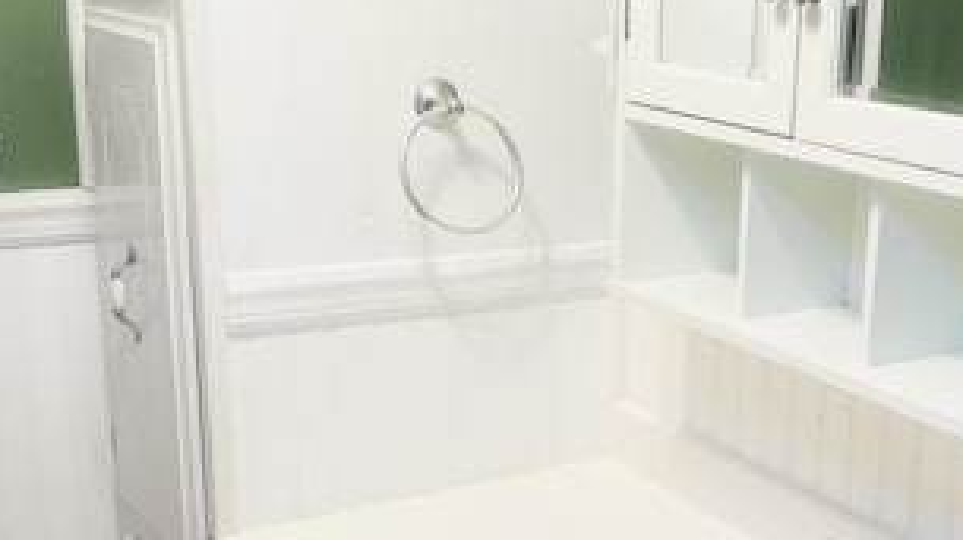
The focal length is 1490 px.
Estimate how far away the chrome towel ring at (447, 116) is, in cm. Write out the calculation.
Edges: (452, 81), (452, 234)
Physical size ≈ 17.4 cm
Size in pixels = 234 - 81 = 153 px
Distance from the camera = focal length × physical size / size in pixels = 1490 × 17.4 / 153 = 169.5 cm
